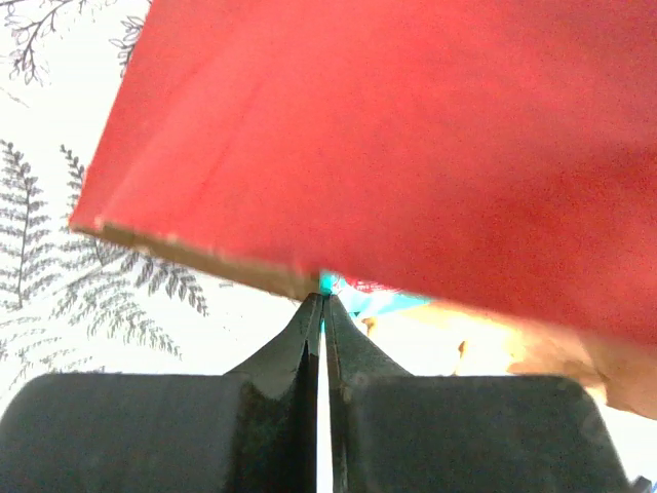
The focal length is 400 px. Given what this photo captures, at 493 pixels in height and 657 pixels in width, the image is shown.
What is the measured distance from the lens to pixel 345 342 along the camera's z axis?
0.10 metres

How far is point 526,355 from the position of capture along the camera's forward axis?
9.50 inches

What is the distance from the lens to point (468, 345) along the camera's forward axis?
0.748ft

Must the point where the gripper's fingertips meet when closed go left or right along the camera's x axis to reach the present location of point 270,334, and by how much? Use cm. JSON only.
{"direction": "left", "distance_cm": 2.0}

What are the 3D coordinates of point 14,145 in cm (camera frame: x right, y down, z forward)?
(-8.4, -2.8, 10.5)

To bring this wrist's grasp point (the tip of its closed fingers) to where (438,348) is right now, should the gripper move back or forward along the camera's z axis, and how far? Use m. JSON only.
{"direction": "forward", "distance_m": 0.066}

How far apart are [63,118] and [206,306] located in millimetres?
72

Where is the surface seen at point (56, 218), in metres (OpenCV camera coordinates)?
(-0.078, -0.010, 0.113)

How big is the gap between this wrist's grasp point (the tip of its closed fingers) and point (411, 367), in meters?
0.08

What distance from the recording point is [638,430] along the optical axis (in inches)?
17.03

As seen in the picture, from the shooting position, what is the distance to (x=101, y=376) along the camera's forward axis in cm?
3.5

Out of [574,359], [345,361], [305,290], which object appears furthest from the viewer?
[574,359]

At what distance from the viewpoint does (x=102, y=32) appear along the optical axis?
111mm

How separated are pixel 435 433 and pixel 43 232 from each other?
122 millimetres

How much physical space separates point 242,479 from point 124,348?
11.1 centimetres

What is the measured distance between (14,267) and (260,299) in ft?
0.25

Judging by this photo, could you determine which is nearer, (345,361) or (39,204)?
(345,361)

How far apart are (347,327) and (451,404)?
7.6 centimetres

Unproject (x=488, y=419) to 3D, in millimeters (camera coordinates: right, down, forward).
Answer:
(13, 14, 32)

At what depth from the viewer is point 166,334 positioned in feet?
0.44

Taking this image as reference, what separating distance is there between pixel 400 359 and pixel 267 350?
4.87 inches

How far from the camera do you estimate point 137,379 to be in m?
0.03

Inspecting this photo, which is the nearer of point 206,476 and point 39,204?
point 206,476

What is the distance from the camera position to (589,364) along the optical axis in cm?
25.0

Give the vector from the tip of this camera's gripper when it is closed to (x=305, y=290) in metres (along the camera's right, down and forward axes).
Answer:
(-0.006, -0.004, 0.010)

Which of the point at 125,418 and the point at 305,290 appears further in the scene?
the point at 305,290

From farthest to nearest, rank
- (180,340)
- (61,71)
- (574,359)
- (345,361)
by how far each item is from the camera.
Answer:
(574,359) → (180,340) → (61,71) → (345,361)
